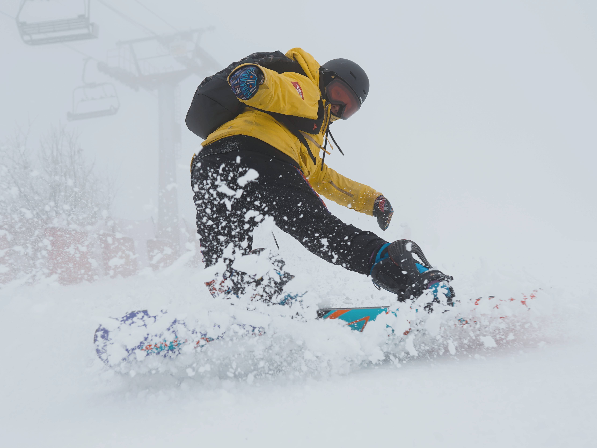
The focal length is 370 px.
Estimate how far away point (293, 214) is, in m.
1.307
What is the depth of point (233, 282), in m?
1.475
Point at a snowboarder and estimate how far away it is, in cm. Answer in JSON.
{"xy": [292, 173], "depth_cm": 135.5}
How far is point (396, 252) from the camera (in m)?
1.252
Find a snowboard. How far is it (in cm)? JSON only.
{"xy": [186, 339], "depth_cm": 125.6}
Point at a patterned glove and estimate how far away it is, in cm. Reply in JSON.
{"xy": [246, 81], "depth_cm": 114.6}
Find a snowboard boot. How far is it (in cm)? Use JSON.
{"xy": [409, 273], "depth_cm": 121.7}
